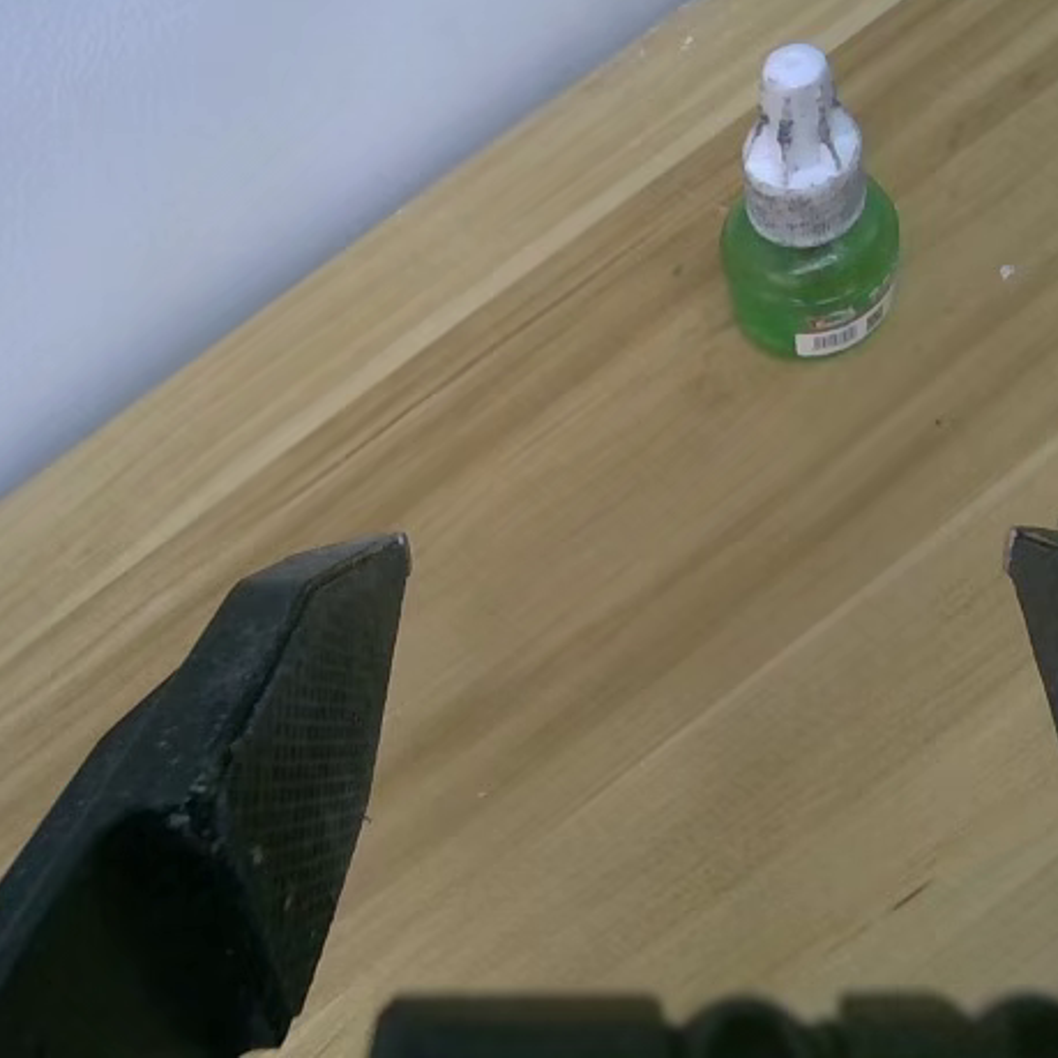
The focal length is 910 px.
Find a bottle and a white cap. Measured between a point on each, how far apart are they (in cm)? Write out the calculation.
Bottle: pixel (812, 227), depth ≈ 20.5 cm
White cap: pixel (803, 148), depth ≈ 19.2 cm
Offset in the image plane ≈ 1.4 cm
Depth offset = 20.5 - 19.2 = 1.3 cm
Distance = √(offset in the image plane² + depth offset²) = √(1.4² + 1.3²) = 1.9 cm
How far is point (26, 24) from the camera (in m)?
0.21
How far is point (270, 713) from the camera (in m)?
0.07
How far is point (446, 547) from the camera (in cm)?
26.0
